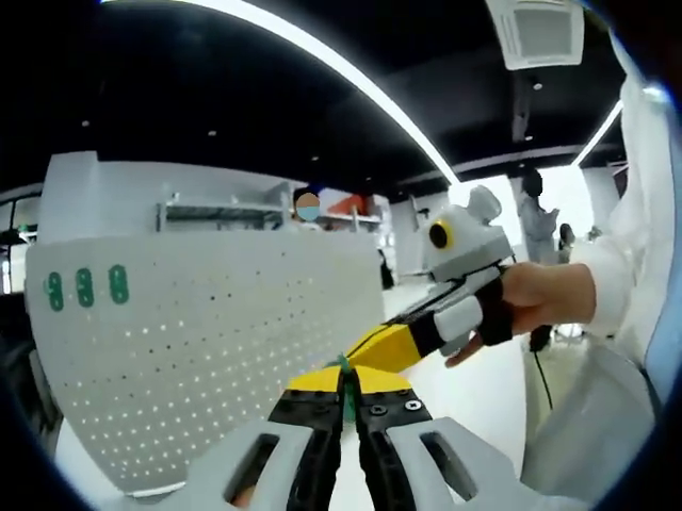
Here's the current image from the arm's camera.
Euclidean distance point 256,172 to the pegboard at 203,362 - 3308 millimeters
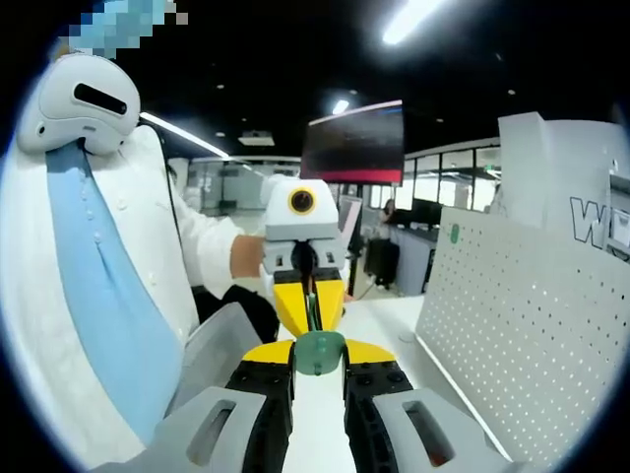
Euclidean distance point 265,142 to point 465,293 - 5139 millimeters
